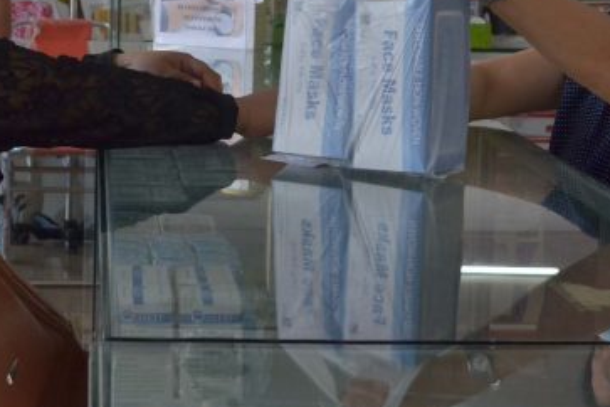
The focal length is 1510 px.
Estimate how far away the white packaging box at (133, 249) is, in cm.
128.1
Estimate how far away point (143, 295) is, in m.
1.109
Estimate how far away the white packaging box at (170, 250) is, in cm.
127.1
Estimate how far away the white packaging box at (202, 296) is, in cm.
111.4
